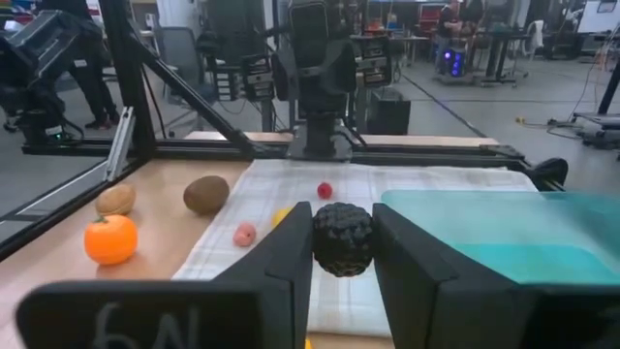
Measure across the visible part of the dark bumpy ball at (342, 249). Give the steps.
Real size ≈ 2.3 cm
Edges: (342, 203), (342, 276)
Size in pixels = 276 − 203 = 73 px
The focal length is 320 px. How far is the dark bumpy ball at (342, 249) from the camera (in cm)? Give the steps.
Depth = focal length × real size ÷ size in pixels = 320 × 2.3 ÷ 73 = 10.1 cm
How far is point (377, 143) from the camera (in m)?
0.672
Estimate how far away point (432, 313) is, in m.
0.062
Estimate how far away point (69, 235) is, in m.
0.408
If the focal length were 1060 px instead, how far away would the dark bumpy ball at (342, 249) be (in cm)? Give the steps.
Depth = focal length × real size ÷ size in pixels = 1060 × 2.3 ÷ 73 = 33.4 cm
